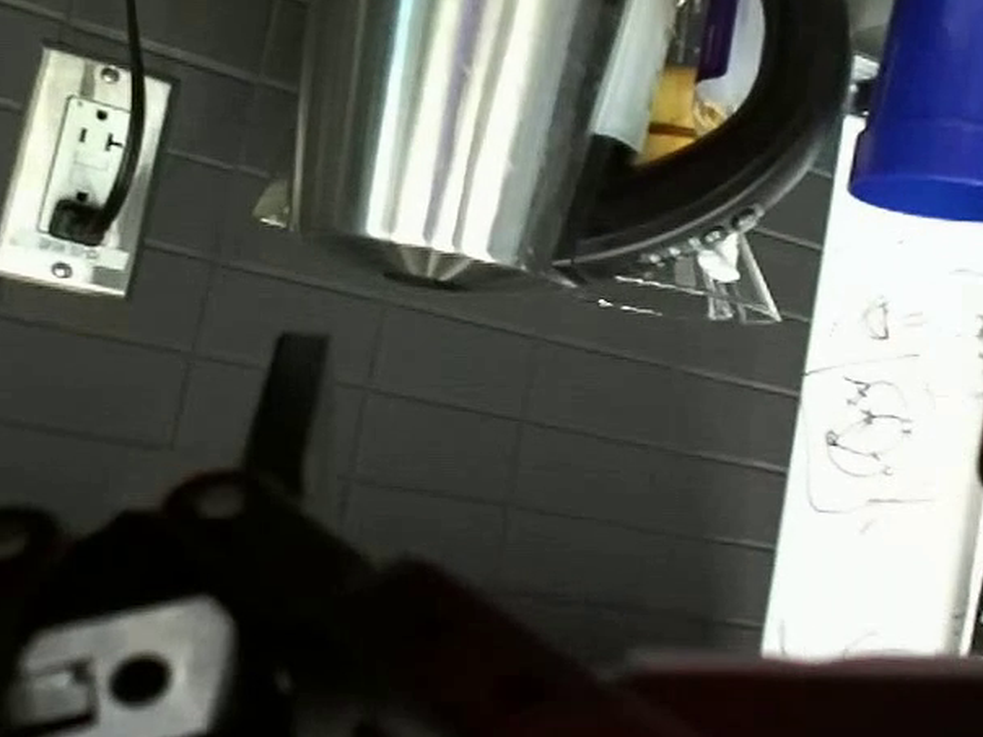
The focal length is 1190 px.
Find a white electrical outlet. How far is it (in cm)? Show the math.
Position in the image: (75, 126)
Edge pixels: (54, 286), (112, 64)
Apparent size = sqrt((112 - 54)**2 + (286 - 64)**2) = 229 px
Actual size ~ 11.2 cm
Depth = focal length * actual size / apparent size = 1190 * 11.2 / 229 = 58.2 cm
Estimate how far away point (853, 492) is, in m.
0.95
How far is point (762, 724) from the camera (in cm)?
8.7
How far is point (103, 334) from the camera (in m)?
0.58
